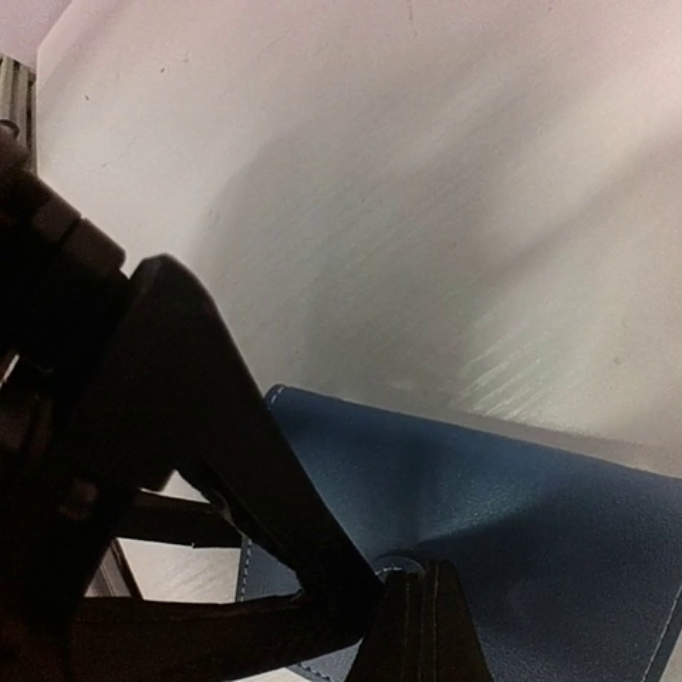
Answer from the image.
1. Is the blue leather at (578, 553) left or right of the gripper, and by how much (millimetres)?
32 mm to the right
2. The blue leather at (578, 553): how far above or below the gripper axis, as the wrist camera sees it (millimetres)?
16 mm up
